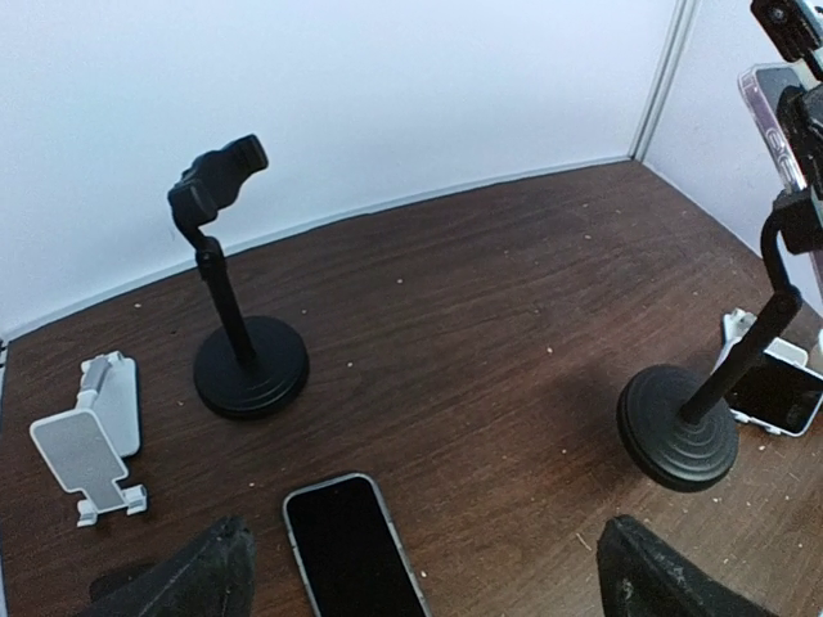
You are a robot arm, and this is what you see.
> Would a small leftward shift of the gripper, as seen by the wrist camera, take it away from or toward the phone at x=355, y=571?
Toward
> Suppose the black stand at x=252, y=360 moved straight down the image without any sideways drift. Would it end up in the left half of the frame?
Yes
